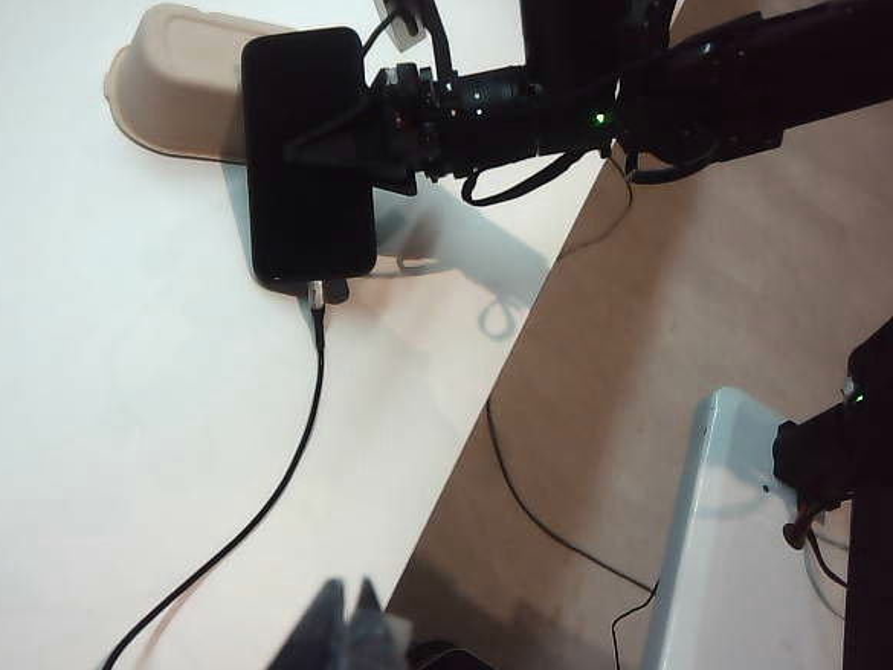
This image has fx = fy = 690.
Query: how far do I still have to push forward to be even with the black phone at [310, 214]
Measure in mm. A rough figure will do.
Result: 362
Query: What is the lateral distance, with direction, from the gripper tips to the black phone at [310, 214]? Measure in mm. A rough figure will do.
Result: left 63
